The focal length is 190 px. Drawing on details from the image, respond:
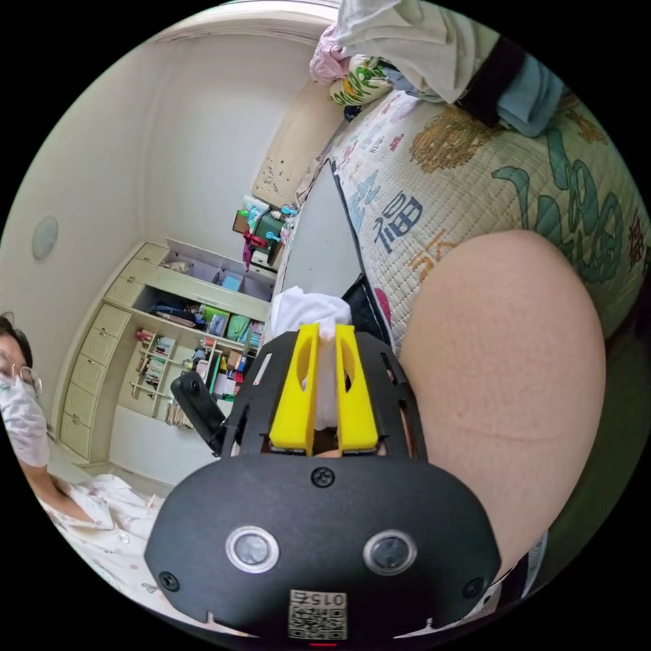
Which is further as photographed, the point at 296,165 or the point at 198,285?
the point at 198,285

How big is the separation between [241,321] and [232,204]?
2310 millimetres

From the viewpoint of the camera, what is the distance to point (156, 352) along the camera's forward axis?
3.040m

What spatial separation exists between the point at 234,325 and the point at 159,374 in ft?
6.289

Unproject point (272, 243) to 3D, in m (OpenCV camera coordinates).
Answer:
(-0.843, -1.541, 3.045)

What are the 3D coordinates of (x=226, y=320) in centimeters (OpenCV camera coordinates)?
(-195.6, -23.3, 364.9)

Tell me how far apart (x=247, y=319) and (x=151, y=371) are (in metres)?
2.340

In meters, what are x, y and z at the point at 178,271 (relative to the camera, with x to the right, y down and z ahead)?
(-3.148, -1.322, 3.372)

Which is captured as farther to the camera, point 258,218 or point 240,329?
point 240,329

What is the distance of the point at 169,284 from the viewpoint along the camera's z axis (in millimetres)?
3118

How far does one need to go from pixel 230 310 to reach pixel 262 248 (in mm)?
1437

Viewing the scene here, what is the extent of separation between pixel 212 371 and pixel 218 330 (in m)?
0.818

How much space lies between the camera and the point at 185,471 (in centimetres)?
247.3

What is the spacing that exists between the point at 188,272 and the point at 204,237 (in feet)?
2.995

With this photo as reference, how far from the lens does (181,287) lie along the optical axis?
10.659ft

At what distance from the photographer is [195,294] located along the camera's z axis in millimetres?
3372

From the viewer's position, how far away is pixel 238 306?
3.809m

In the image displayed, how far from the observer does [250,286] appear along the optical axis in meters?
4.346

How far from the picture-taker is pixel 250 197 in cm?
261.9

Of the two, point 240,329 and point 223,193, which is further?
point 240,329

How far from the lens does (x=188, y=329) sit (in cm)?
313.8
